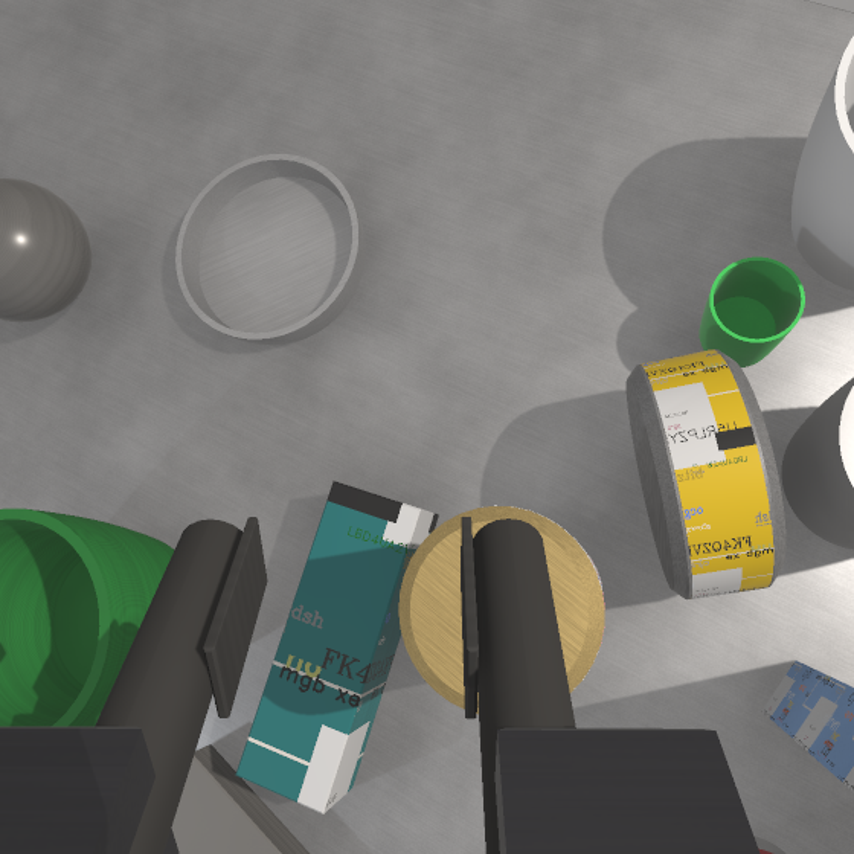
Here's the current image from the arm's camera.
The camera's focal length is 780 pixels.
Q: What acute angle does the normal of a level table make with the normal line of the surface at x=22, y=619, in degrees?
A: 83 deg.
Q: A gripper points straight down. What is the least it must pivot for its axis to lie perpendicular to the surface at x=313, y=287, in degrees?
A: 0 deg.
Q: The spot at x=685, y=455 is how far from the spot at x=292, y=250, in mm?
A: 216 mm.
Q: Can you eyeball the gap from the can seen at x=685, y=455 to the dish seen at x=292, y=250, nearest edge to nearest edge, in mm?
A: 132 mm.
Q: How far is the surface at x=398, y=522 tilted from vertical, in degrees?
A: 90 deg.
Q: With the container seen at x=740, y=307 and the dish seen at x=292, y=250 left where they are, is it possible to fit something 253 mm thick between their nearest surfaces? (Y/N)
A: N.
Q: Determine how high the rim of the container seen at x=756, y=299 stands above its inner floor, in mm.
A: 37 mm.
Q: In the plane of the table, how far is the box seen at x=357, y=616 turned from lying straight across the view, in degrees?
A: 72 deg.
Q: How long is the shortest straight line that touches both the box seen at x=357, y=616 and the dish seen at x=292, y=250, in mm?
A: 74 mm.
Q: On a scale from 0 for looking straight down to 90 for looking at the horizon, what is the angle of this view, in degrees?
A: 16 deg.
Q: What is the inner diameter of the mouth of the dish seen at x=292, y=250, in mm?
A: 84 mm.
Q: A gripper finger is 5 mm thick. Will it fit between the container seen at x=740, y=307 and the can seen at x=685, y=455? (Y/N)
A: Y.
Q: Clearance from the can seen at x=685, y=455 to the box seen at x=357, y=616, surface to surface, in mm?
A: 86 mm.
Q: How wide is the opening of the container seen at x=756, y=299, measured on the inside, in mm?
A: 30 mm.
